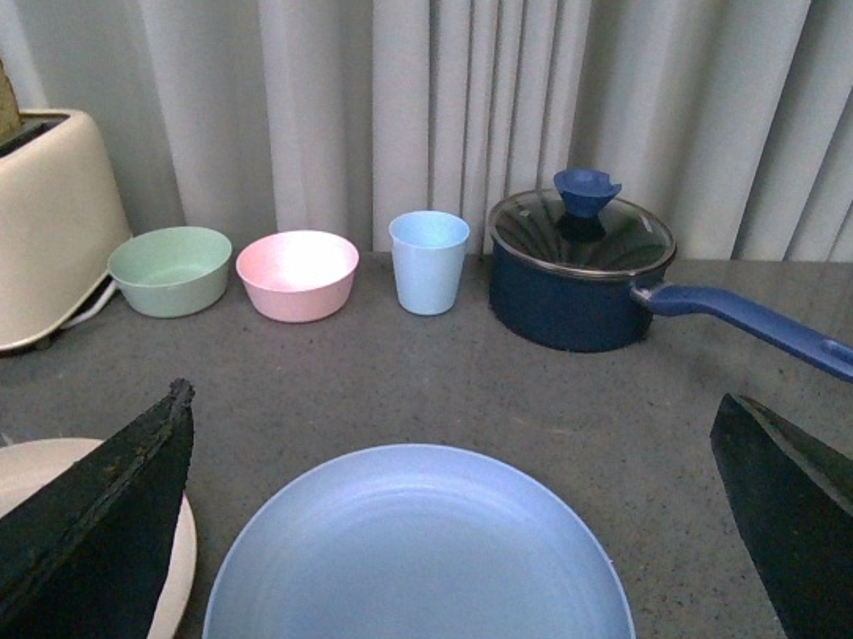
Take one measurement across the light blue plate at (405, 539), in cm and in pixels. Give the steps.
Real size: about 21.1 cm
Opposite edges: (235, 542), (597, 542)
Apparent size = 597 - 235 = 362 px
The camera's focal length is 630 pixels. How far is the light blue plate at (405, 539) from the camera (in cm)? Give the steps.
Depth = focal length * real size / apparent size = 630 * 21.1 / 362 = 36.7 cm
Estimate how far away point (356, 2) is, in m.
0.60
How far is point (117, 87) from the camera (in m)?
0.66
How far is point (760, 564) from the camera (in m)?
0.09
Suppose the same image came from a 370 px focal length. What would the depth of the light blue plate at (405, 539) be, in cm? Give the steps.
Depth = focal length * real size / apparent size = 370 * 21.1 / 362 = 21.6 cm
